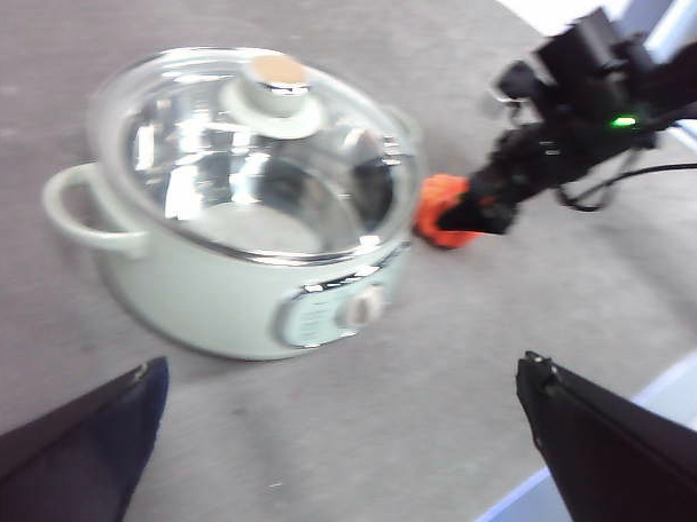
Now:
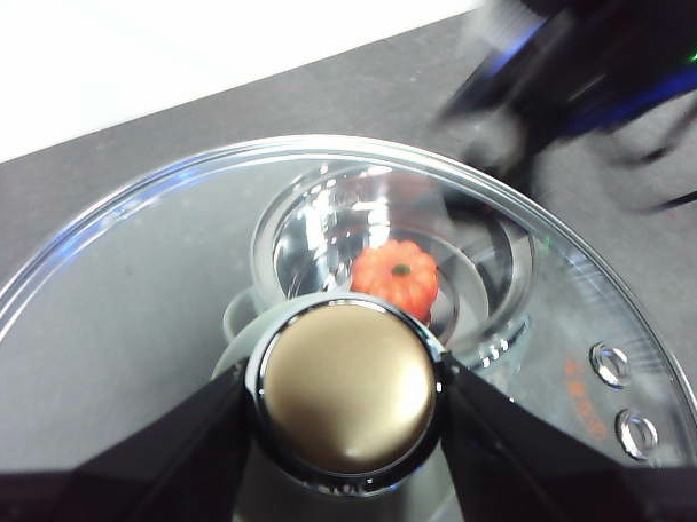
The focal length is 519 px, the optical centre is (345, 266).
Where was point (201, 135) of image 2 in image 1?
[40, 32]
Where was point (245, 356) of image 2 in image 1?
moved
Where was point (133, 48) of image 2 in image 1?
out of view
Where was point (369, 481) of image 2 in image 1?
moved
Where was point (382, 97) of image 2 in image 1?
[261, 45]
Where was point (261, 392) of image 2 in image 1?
moved
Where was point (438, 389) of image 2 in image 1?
moved
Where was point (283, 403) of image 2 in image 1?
moved
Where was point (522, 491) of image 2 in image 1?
on the gripper
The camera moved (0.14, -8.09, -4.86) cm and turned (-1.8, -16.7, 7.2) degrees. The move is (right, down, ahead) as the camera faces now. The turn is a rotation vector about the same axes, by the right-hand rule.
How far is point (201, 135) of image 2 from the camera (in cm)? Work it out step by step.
Same point in image 1: (40, 32)
Lens distortion: small
Without the rotation = (40, 32) rotated by (1.8, 16.7, -7.2) degrees = (192, 69)
Shift in y = 69 - 135 = -66 px
Pixels from centre = 69 - 266 = -197 px
Depth = (focal length * move down - pixels from centre * move ahead) / shift = (519 * (-8.09) - (-197) * (-4.86)) / (-66) = (-4198.71 - 957.42) / (-66) = -5156.13 / (-66) = 78.1 cm
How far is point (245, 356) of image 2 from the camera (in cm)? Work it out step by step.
Same point in image 1: it moved, so can't triangulate
Depth by eye ≈ 12.8 cm
